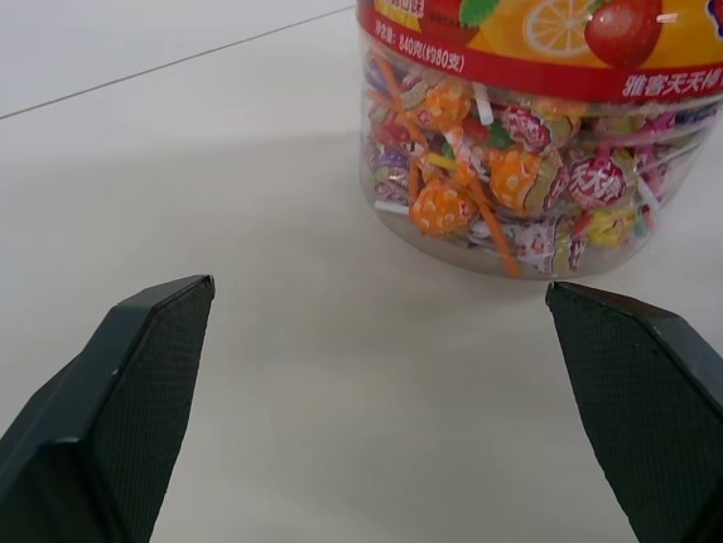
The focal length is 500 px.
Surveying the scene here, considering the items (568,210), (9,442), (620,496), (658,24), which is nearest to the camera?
(9,442)

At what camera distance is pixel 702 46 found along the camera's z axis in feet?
0.416

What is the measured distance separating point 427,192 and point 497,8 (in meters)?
0.067

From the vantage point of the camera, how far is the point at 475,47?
5.47 inches

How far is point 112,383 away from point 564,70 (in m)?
0.132

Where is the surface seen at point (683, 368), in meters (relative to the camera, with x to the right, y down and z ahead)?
(0.042, 0.013, 0.066)

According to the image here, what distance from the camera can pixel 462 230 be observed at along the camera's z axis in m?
0.183

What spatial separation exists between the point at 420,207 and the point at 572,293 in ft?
0.319

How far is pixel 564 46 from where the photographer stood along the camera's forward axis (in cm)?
13.0

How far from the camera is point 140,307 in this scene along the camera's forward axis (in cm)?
7.4

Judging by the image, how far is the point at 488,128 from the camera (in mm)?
157

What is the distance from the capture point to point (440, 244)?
0.628 feet

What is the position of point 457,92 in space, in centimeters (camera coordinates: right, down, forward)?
(3.0, -5.5, 15.4)

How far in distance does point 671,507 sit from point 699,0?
0.116 meters

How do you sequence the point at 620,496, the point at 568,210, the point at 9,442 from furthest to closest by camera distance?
the point at 568,210 → the point at 620,496 → the point at 9,442

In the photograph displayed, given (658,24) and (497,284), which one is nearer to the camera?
(658,24)

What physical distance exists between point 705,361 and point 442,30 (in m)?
0.112

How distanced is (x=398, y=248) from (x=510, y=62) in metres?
0.085

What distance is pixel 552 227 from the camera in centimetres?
17.3

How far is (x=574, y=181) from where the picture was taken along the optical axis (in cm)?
16.1

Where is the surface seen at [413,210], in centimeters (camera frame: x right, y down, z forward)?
(1.9, -2.3, 18.9)

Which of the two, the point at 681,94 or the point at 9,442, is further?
the point at 681,94

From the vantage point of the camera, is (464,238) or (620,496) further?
(464,238)
